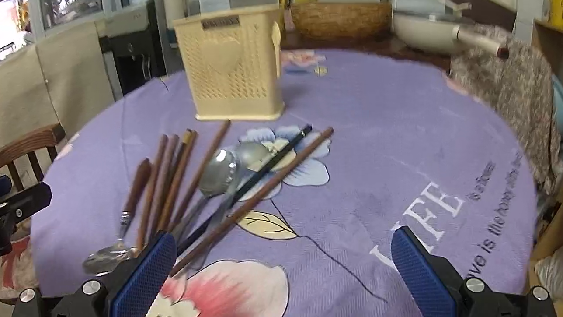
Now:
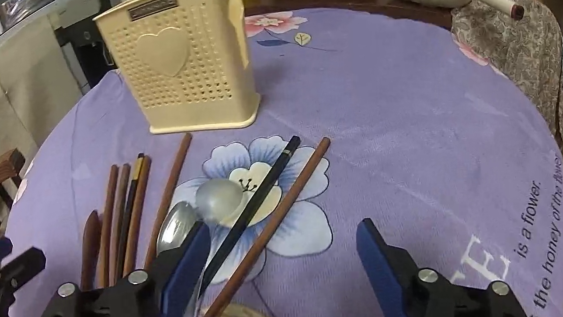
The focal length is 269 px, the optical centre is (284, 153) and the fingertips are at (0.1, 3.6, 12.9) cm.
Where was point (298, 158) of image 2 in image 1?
[309, 137]
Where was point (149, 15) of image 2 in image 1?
[217, 28]
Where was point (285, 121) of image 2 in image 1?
[302, 118]
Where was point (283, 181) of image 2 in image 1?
[297, 148]
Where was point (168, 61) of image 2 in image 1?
[224, 65]
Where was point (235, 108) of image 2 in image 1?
[267, 105]
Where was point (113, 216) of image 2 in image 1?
[162, 163]
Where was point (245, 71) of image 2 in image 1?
[277, 82]
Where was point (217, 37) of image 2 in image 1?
[262, 52]
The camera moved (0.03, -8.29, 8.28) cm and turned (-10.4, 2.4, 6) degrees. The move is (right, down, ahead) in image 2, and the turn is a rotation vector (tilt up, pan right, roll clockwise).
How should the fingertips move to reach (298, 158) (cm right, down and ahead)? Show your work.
In image 1: (309, 137)
Lens distortion: small
Corrected for the turn = (309, 137) rotated by (10.4, -2.4, -6) degrees = (294, 85)
Disparity in y = 85 - 158 = -73 px
Pixels from centre = 85 - 153 = -68 px
Depth = (focal length * move down - pixels from centre * move ahead) / disparity = (269 * (-8.29) - (-68) * 8.28) / (-73) = (-2230.01 - (-563.04)) / (-73) = -1666.97 / (-73) = 22.8 cm
Right of the camera = (x - centre x) * depth / focal length = (298 - 284) * 22.8 / 269 = 1.2 cm
Down from the camera = (y - centre y) * depth / focal length = (158 - 153) * 22.8 / 269 = 0.4 cm
Offset = (right, down, depth) - fingertips = (1.2, 0.4, 22.8) - (0.1, 3.6, 12.9) = (1.1, -3.2, 9.9) cm
Would closing now pinch that exact spot? no
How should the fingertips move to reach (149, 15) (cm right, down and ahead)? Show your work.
In image 1: (217, 28)
Lens distortion: too large to triangulate
Depth ≈ 19.1 cm
Right of the camera ≈ -11.8 cm
Down from the camera ≈ -12.0 cm
Offset = (right, down, depth) - fingertips = (-11.8, -12.0, 19.1) - (0.1, 3.6, 12.9) = (-11.9, -15.6, 6.2) cm
Would closing now pinch that exact spot? no
